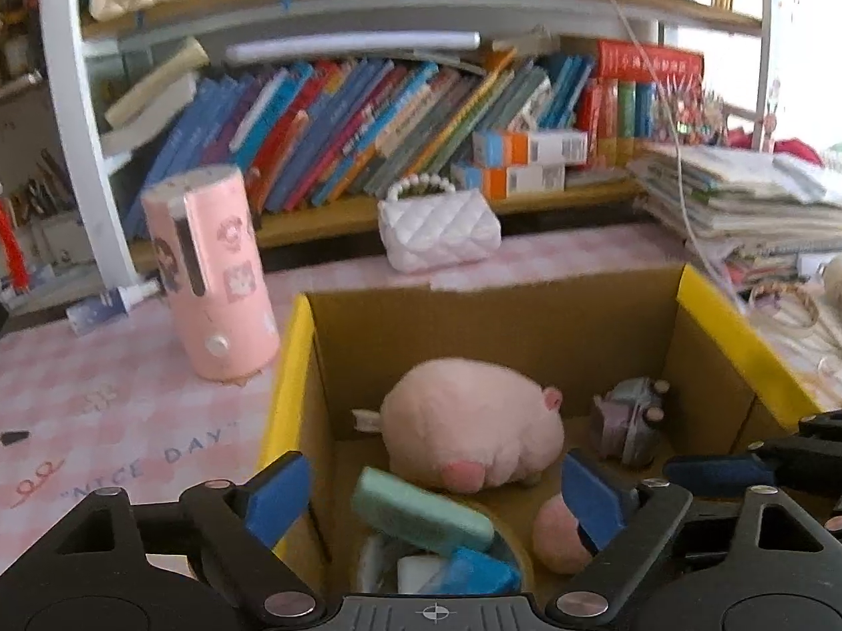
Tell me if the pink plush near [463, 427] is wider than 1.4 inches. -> Yep.
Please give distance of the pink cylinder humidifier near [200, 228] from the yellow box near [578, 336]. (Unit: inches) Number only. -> 10.6
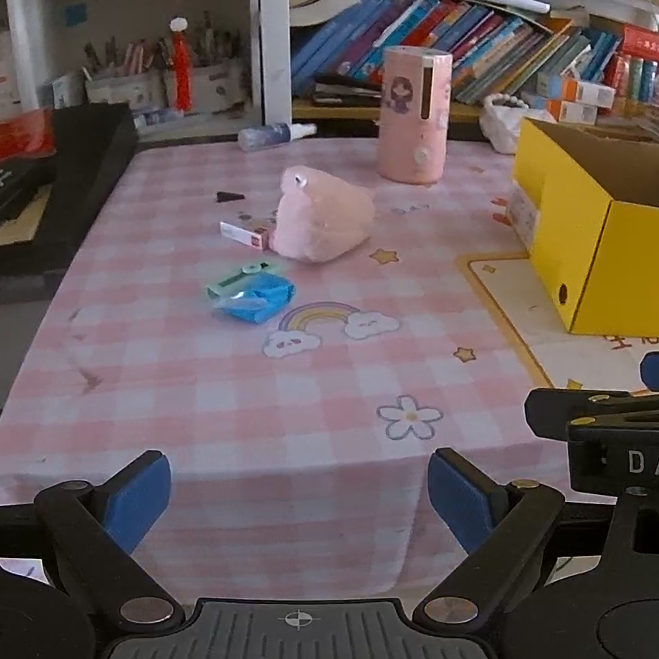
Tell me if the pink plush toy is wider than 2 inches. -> Yep.
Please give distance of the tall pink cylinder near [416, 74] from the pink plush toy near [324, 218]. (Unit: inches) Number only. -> 10.0
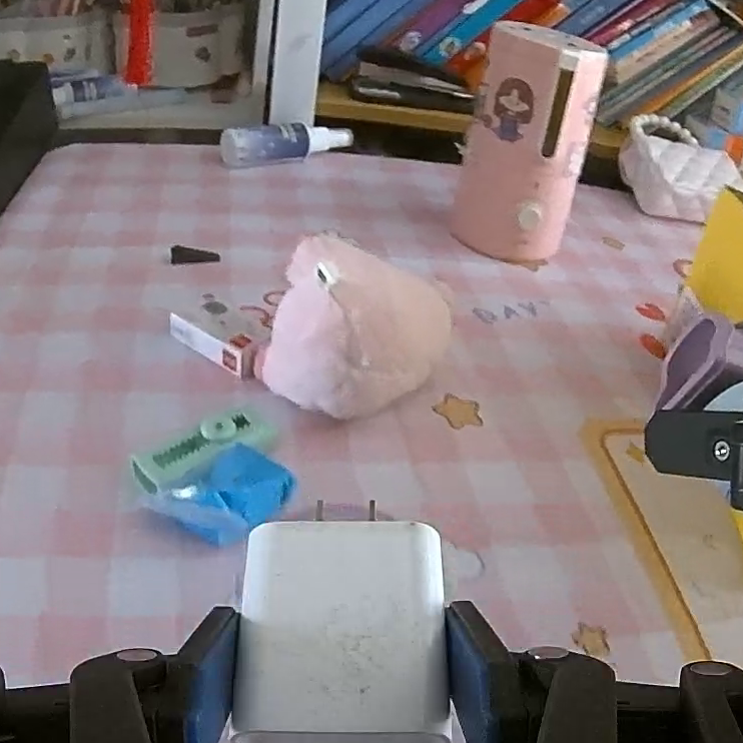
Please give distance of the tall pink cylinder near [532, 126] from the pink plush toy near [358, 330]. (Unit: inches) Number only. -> 9.5
